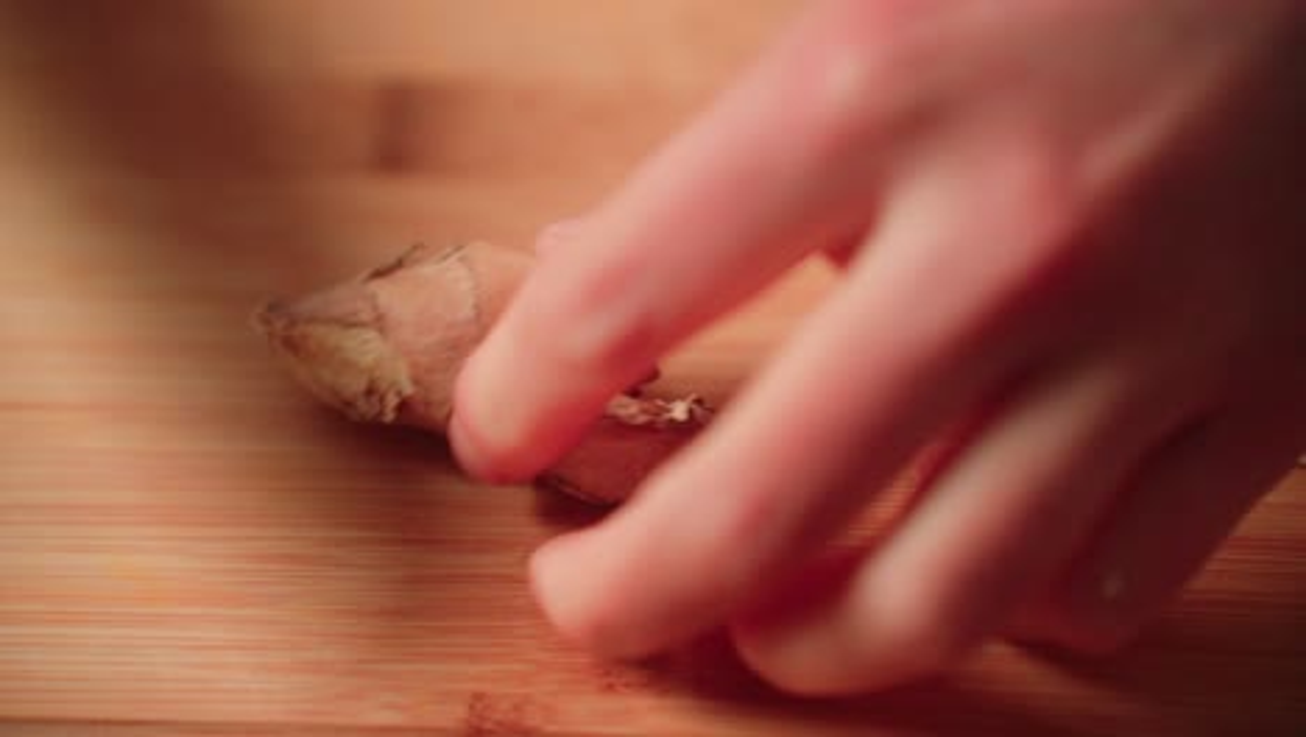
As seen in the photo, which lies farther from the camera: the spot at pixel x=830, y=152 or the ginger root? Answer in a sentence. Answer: Of the spot at pixel x=830, y=152 and the ginger root, the more distant from the viewpoint is the ginger root.
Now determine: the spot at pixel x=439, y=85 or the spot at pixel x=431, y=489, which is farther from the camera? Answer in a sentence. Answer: Between the spot at pixel x=439, y=85 and the spot at pixel x=431, y=489, the greater distance from the camera belongs to the spot at pixel x=439, y=85.
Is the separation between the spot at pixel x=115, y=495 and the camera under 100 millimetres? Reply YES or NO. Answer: NO
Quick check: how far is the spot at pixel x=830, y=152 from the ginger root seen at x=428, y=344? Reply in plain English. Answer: Straight-line distance, the spot at pixel x=830, y=152 to the ginger root seen at x=428, y=344: 65 millimetres.
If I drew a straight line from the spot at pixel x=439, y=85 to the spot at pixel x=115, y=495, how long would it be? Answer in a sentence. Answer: The distance from the spot at pixel x=439, y=85 to the spot at pixel x=115, y=495 is 83 millimetres.
